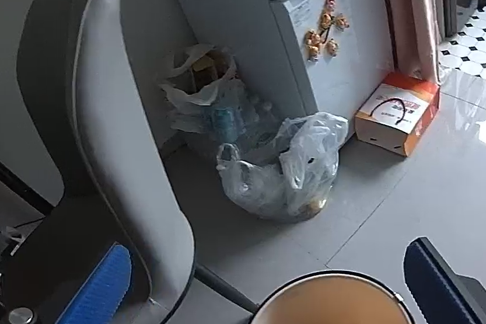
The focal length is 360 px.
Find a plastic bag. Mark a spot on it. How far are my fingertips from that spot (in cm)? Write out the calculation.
Where the fingertips would meet: at (268, 239), depth ≈ 12.9 cm
Plastic bag: at (286, 178), depth ≈ 95.1 cm
Ahead = object depth − fingertip depth = 95.1 − 12.9 = 82.2 cm
Right of the fingertips ≈ 5.6 cm
Down from the fingertips ≈ 6.5 cm
Distance = √(ahead² + right² + down²) = √(82.2² + 5.6² + 6.5²) = 82.6 cm
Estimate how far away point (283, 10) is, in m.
0.838
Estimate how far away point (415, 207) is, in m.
0.962
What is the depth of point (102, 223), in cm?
66.2
